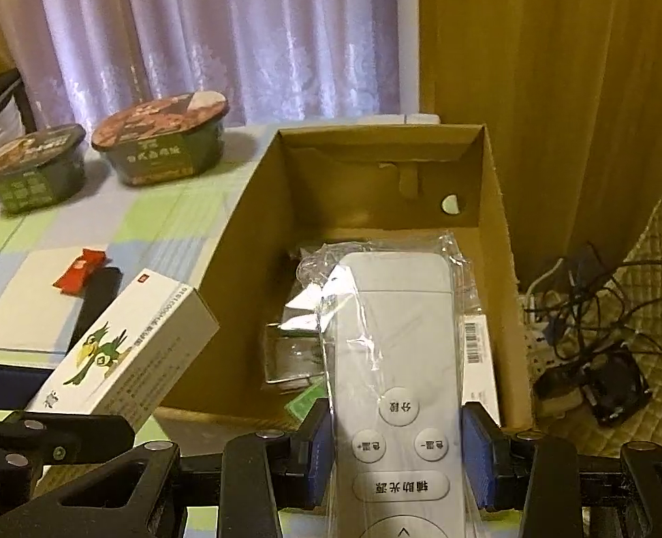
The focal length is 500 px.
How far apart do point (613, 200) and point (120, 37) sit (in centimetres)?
146.3

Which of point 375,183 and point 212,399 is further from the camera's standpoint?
point 375,183

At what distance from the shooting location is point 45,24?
4.547 feet

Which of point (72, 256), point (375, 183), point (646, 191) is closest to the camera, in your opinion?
point (375, 183)

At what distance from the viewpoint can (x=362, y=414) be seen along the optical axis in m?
0.123

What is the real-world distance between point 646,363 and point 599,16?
562 mm

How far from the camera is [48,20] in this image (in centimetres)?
136.8

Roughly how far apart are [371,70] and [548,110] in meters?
0.897

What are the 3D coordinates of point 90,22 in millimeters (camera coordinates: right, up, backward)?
(-786, 779, -1370)

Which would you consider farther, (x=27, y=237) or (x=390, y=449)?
(x=27, y=237)

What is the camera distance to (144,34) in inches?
56.48

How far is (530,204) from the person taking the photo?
2.842 feet

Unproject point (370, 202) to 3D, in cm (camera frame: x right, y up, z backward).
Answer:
(4.1, 7.0, -54.2)

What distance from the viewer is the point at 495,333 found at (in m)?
0.372

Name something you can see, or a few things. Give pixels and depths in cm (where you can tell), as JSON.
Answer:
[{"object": "ointment box", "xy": [135, 344]}, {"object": "power strip", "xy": [543, 346], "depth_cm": 72.5}, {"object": "cardboard box", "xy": [492, 256]}]

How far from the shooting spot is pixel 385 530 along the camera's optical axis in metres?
0.112

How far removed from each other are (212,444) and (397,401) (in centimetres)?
18.9

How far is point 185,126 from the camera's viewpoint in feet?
2.086
